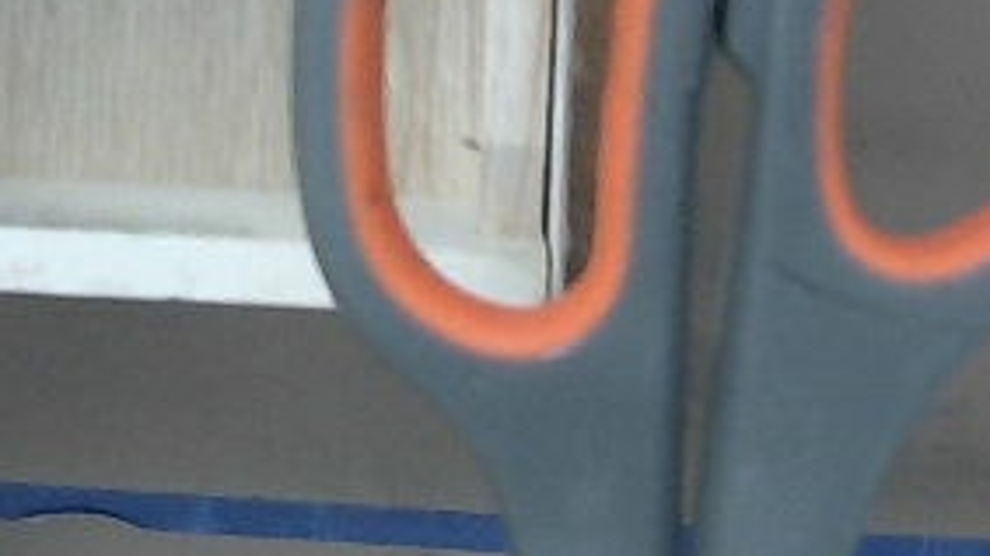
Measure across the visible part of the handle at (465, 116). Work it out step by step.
True size ~ 3.4 cm
Edge pixels: (296, 94), (688, 146)
Apparent size = sqrt((688 - 296)**2 + (146 - 94)**2) = 395 px
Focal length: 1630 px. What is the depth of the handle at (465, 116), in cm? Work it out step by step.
Distance = focal length * true size / apparent size = 1630 * 3.4 / 395 = 14.0 cm
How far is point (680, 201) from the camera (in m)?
0.143
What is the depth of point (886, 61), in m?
0.388
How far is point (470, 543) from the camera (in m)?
0.408
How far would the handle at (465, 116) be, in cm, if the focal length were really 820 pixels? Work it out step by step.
Distance = focal length * true size / apparent size = 820 * 3.4 / 395 = 7.1 cm
